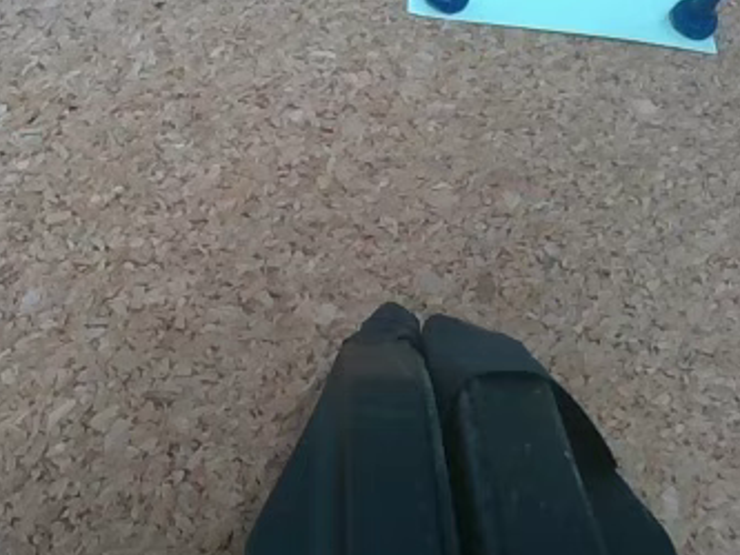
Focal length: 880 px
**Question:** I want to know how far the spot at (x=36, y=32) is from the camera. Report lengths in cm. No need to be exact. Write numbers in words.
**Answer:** thirteen centimetres

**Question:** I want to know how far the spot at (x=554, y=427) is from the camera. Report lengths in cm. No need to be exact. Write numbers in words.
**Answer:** seven centimetres

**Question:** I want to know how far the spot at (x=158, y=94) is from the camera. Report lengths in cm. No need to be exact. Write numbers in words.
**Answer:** thirteen centimetres

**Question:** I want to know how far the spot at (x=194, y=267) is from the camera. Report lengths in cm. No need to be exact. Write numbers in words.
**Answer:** eleven centimetres

